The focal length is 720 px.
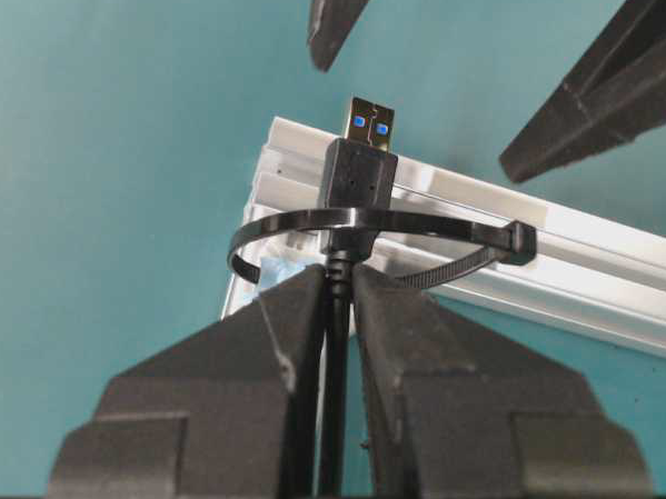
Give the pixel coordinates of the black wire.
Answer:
(333, 430)

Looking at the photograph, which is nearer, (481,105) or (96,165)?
(96,165)

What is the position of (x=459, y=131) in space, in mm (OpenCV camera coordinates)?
(44, -41, 253)

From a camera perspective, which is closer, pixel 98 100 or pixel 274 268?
pixel 274 268

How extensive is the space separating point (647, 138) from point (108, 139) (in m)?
0.196

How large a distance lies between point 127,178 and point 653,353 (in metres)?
0.180

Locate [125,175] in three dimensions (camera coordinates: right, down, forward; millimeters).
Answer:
(-62, -22, 217)

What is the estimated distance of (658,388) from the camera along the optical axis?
24.3cm

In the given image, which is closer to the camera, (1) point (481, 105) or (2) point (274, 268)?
(2) point (274, 268)

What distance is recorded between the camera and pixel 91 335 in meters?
0.200

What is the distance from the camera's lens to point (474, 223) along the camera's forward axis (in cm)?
14.3

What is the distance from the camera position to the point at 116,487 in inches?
2.63

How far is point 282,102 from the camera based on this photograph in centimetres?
23.8

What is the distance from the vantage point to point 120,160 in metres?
0.218

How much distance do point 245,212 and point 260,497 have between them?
0.159 m

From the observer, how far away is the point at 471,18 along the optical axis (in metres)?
0.271

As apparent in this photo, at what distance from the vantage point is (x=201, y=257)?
0.215m

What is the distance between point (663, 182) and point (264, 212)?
0.162 m
